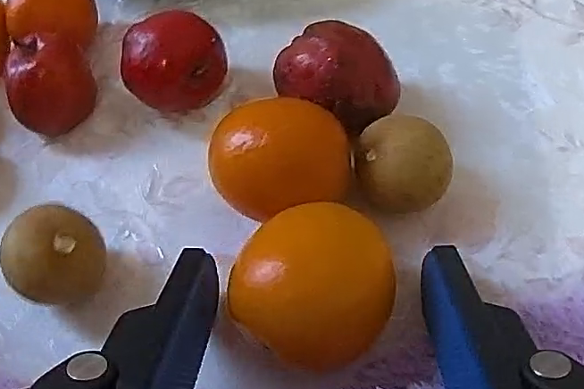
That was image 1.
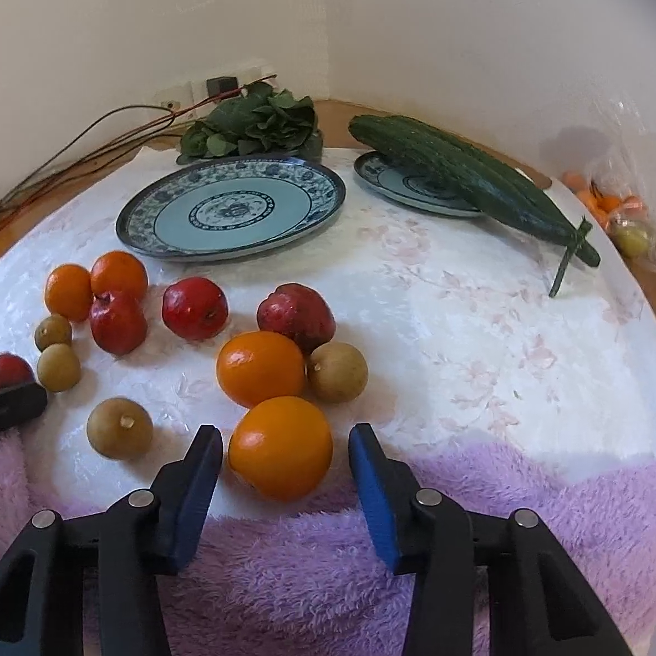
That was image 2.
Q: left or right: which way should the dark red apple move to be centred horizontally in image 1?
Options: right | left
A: right
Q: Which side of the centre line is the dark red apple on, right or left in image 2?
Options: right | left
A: left
